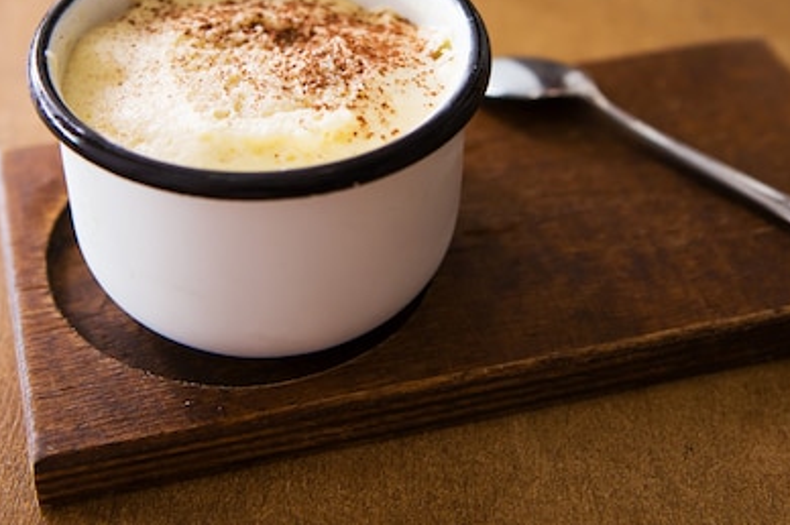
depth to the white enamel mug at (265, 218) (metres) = 0.343
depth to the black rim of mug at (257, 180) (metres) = 0.336
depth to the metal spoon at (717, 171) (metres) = 0.421
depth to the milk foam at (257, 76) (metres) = 0.376
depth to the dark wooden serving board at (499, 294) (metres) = 0.390
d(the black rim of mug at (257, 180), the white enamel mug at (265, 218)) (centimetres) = 1.0
